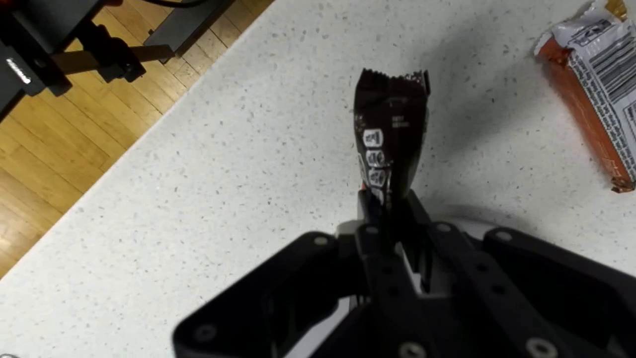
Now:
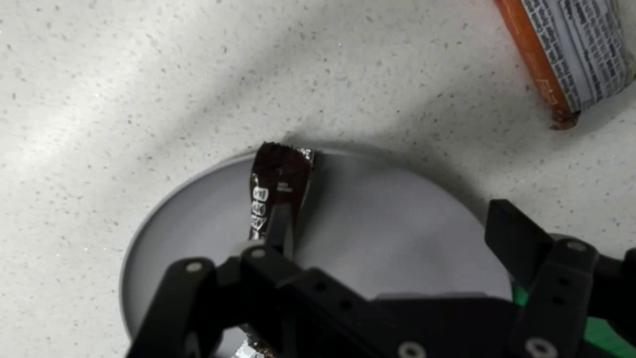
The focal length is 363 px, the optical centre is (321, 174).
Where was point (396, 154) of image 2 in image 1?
[485, 214]
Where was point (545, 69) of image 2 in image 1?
[612, 154]
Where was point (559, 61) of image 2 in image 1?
[623, 148]
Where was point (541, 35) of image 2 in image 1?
[610, 131]
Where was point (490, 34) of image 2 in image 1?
[562, 122]
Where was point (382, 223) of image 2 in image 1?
hidden
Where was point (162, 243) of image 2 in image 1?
hidden
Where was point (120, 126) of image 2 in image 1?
[262, 206]
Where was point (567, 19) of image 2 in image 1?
[629, 120]
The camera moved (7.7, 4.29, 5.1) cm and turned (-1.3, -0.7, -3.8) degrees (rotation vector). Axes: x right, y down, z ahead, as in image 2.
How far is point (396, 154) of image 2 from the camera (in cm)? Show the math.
Match in image 1: (485, 214)
Lens distortion: small
Corrected for the turn = (485, 214) rotated by (1.3, 0.7, 3.8) degrees = (487, 217)
Shift in x = 487 − 396 = 91 px
Pixels from centre = 487 − 321 = 166 px
Depth = (focal length × move right − pixels from centre × move ahead) / shift = (363 × 7.7 − 166 × 5.1) / 91 = (2795.1 − 846.6) / 91 = 1948.5 / 91 = 21.4 cm
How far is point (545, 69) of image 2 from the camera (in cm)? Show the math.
Match in image 1: (612, 154)
Lens distortion: small
Corrected for the turn = (612, 154) rotated by (1.3, 0.7, 3.8) degrees = (621, 165)
Shift in y = 165 − 69 = 96 px
Pixels from centre = 165 − 174 = -9 px
Depth = (focal length × move down − pixels from centre × move ahead) / shift = (363 × 4.29 − (-9) × 5.1) / 96 = (1557.27 − (-45.9)) / 96 = 1603.17 / 96 = 16.7 cm
